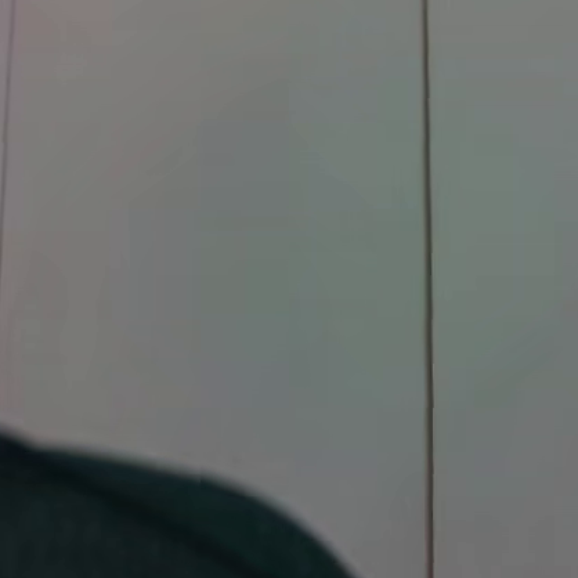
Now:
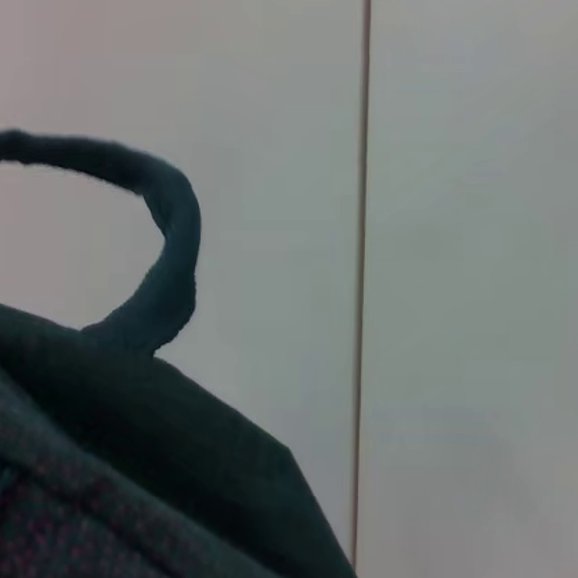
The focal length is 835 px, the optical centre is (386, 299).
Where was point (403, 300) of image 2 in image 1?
[472, 473]
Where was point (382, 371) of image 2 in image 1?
[455, 541]
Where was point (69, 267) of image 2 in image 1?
[169, 447]
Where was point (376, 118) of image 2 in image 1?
[441, 309]
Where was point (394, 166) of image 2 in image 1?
[458, 351]
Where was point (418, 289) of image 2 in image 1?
[485, 463]
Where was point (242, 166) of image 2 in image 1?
[323, 354]
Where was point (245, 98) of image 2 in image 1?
[325, 295]
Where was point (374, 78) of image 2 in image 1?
[437, 275]
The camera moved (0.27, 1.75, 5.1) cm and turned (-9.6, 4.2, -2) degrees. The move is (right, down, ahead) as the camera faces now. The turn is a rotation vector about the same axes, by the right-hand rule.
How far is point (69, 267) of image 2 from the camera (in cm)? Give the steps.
Same point in image 1: (169, 447)
Lens distortion: small
Corrected for the turn = (169, 447) rotated by (9.6, -4.2, 2) degrees = (103, 298)
Parallax in x = 103 - 69 = 34 px
Pixels from centre = 103 - 386 = -283 px
Depth = (focal length * move right - pixels from centre * move ahead) / parallax = (835 * 0.27 - (-283) * 5.1) / 34 = (225.45 - (-1443.3)) / 34 = 1668.75 / 34 = 49.1 cm
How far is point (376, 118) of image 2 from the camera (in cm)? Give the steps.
Same point in image 1: (441, 309)
Lens distortion: small
Corrected for the turn = (441, 309) rotated by (9.6, -4.2, 2) degrees = (382, 169)
Parallax in y = 169 - 118 = 51 px
Pixels from centre = 169 - 299 = -130 px
Depth = (focal length * move down - pixels from centre * move ahead) / parallax = (835 * 1.75 - (-130) * 5.1) / 51 = (1461.25 - (-663)) / 51 = 2124.25 / 51 = 41.7 cm
